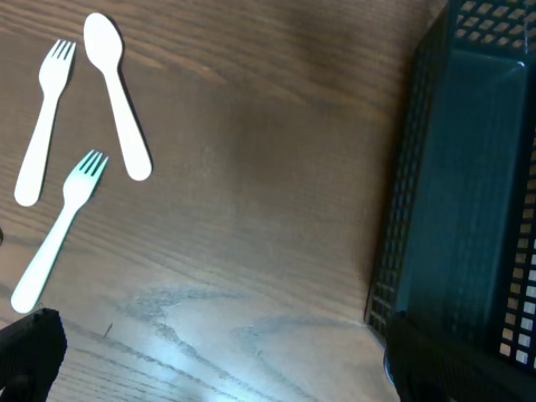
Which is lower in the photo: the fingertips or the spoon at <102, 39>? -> In the photo, the fingertips appear lower than the spoon at <102, 39>.
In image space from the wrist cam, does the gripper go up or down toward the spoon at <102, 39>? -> Up, in the image.
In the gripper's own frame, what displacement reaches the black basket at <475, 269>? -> It's 0.218 m right, 0.115 m down and 0.180 m forward.
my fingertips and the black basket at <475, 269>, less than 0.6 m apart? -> Yep.
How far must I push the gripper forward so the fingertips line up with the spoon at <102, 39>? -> 0.299 m or so.
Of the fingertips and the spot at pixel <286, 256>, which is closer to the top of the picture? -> The spot at pixel <286, 256> is nearer the top of the picture than the fingertips.
